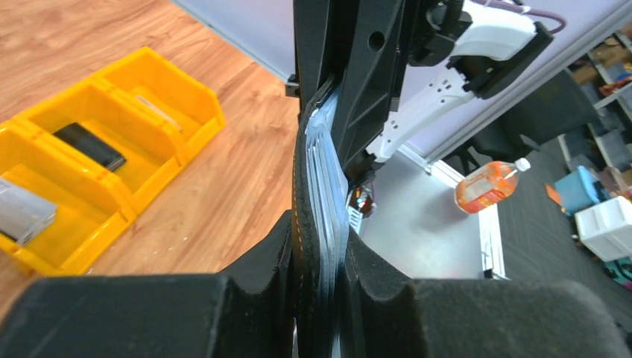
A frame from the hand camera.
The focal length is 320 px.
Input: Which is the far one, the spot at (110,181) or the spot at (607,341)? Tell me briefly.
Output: The spot at (110,181), by depth.
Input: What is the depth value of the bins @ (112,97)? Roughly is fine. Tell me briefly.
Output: About 47 cm.
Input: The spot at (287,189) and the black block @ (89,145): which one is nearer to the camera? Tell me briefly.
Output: That's the black block @ (89,145).
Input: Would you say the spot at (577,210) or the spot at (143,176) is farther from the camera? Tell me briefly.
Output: Farther: the spot at (577,210)
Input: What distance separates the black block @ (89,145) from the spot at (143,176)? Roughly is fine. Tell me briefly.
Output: Somewhere around 8 cm.
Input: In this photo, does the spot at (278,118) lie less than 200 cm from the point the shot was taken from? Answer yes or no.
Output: Yes.
